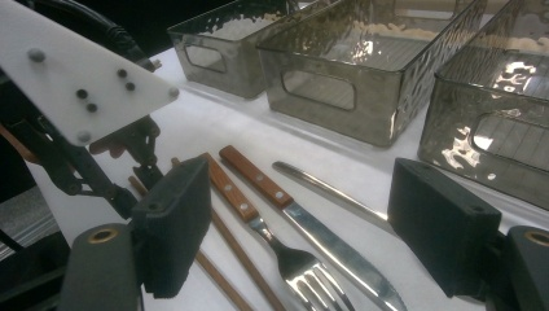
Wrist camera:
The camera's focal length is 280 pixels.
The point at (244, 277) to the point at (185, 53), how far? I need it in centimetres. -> 32.3 centimetres.
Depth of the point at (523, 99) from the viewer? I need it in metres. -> 0.159 metres.
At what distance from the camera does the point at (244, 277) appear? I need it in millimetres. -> 187 millimetres.
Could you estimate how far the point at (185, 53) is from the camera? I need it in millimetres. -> 394 millimetres.
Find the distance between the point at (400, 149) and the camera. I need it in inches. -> 10.0 inches.
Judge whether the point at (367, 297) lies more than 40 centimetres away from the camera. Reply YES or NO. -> NO.
